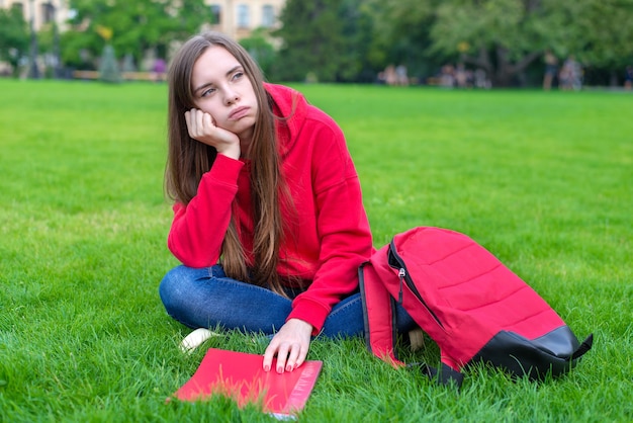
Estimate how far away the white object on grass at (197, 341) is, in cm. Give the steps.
Endpoints: (181, 349), (212, 330)
Real span ≈ 13.4 cm
Span in pixels = √((212 - 181)² + (349 - 330)²) = 36 px
Focal length ≈ 670 px
Depth = focal length · real span / span in pixels = 670 · 13.4 / 36 = 249.4 cm
